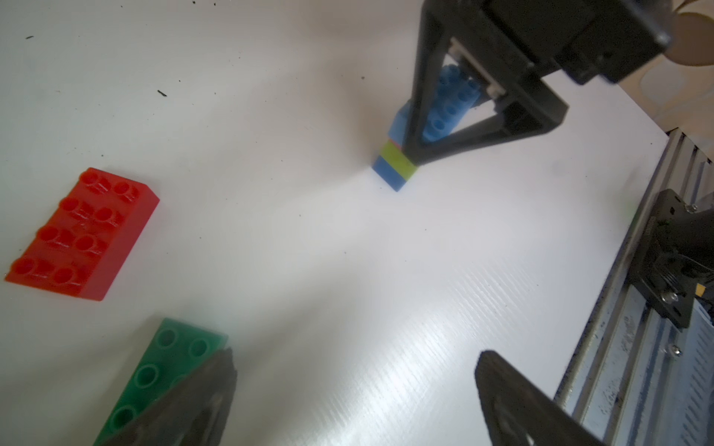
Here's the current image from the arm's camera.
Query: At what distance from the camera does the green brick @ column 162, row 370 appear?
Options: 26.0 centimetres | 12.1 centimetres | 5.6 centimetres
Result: 12.1 centimetres
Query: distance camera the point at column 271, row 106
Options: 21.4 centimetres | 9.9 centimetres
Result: 21.4 centimetres
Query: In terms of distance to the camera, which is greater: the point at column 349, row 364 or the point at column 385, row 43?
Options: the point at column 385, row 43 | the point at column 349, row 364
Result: the point at column 385, row 43
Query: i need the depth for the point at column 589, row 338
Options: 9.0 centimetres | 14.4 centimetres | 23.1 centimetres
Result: 23.1 centimetres
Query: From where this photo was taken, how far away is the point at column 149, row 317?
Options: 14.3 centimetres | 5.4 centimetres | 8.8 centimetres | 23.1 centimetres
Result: 14.3 centimetres
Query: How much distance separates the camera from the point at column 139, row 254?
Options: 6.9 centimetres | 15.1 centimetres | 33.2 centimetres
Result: 15.1 centimetres
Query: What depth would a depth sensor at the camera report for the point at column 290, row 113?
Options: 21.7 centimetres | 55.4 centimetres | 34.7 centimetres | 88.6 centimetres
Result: 21.7 centimetres
